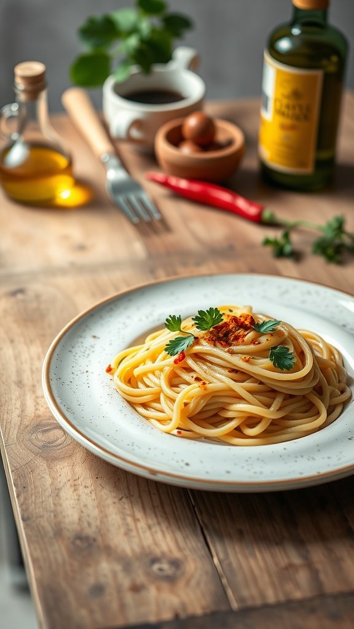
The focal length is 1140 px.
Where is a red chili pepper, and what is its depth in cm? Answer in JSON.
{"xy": [210, 195], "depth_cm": 101.3}
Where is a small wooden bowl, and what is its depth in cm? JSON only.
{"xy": [203, 159], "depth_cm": 101.5}
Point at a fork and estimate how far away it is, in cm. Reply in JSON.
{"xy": [109, 159], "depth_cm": 105.0}
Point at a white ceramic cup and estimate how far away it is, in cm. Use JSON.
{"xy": [153, 115], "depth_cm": 105.8}
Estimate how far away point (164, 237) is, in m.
0.97
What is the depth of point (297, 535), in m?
0.71
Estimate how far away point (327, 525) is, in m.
0.71
